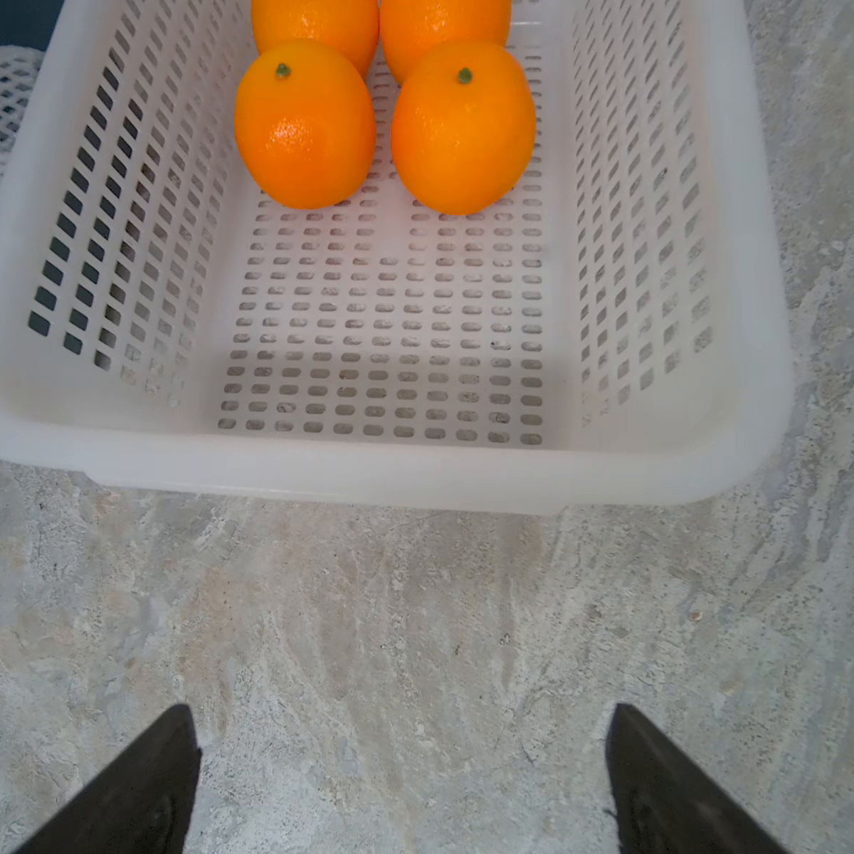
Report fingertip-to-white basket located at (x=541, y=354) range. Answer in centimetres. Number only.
20.1
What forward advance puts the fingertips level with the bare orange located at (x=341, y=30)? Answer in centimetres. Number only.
27.9
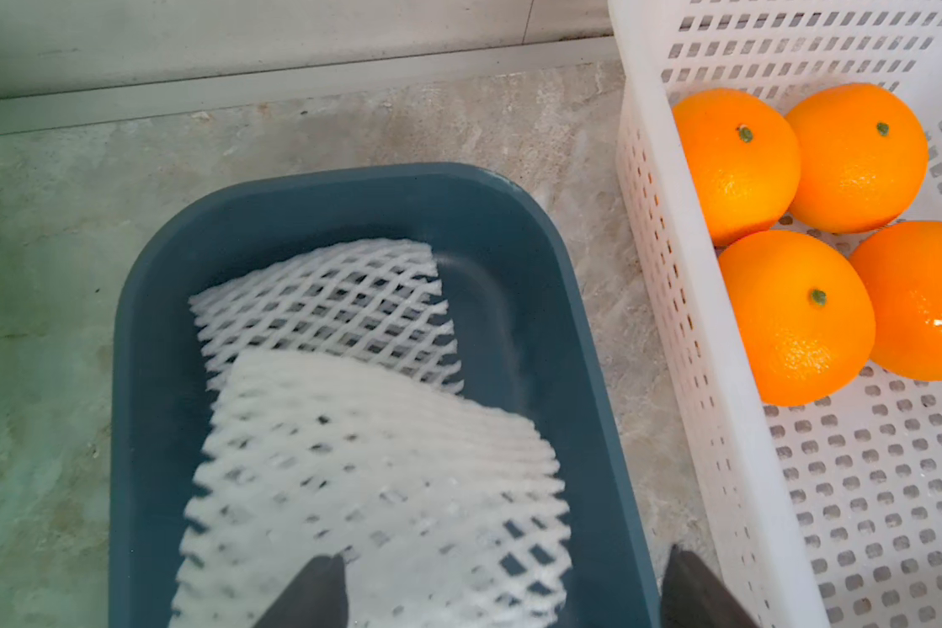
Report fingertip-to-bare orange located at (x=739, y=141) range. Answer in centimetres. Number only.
22.1
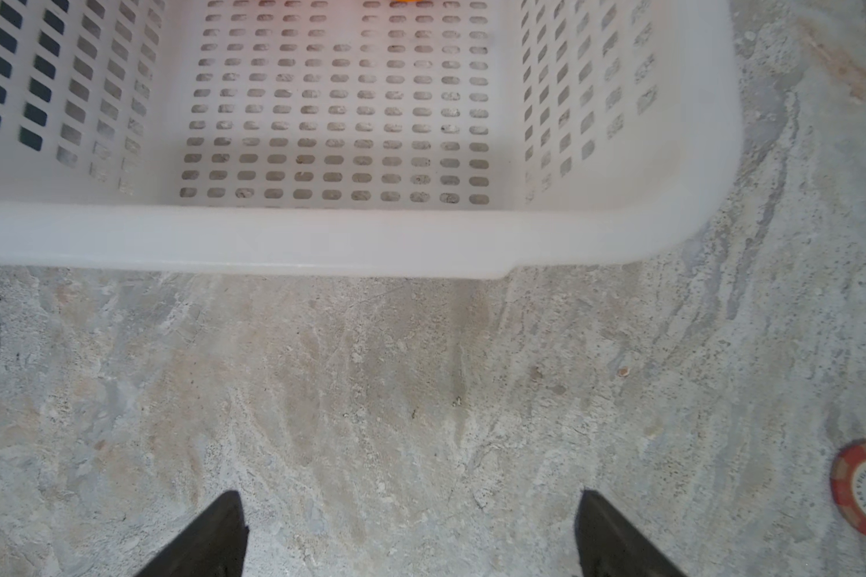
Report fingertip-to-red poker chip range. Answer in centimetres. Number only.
23.8
